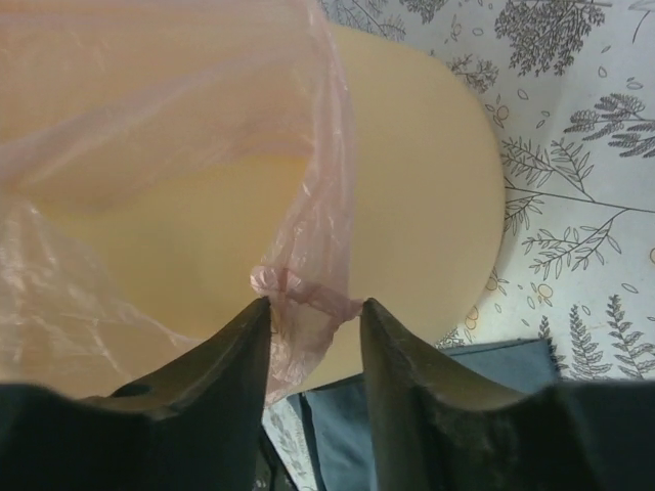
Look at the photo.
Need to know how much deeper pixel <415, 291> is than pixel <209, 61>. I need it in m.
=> roughly 0.074 m
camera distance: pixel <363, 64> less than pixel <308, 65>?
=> nope
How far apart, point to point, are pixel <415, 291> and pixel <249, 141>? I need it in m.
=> roughly 0.113 m
